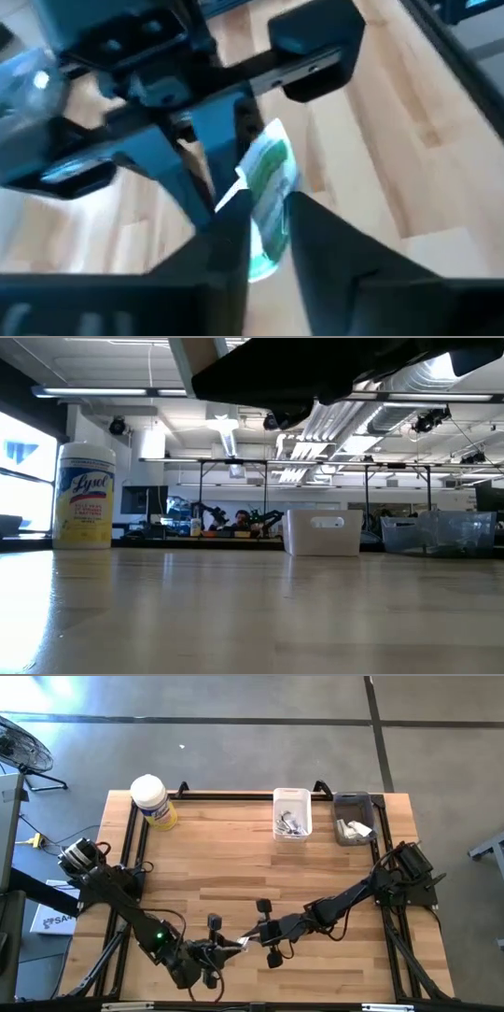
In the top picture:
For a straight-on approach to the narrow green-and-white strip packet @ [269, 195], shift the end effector 0.3 centimetres to the left and 0.9 centimetres up.
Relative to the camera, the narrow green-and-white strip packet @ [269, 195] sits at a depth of 9.9 centimetres.
